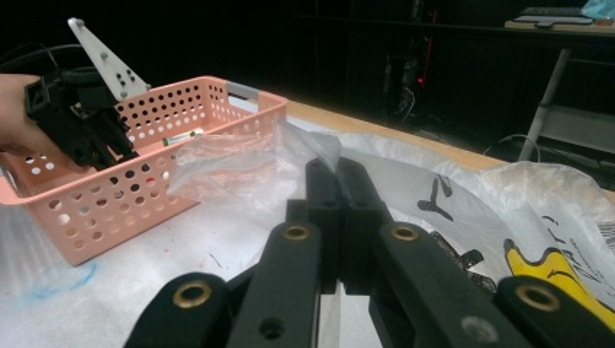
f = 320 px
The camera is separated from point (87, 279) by 274 millimeters.
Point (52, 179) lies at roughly 411 millimeters from the camera.
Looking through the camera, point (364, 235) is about 78 millimeters away.
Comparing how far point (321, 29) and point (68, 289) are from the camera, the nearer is point (68, 289).
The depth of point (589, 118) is 1294 millimeters.
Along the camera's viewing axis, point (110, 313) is 243 millimeters out.
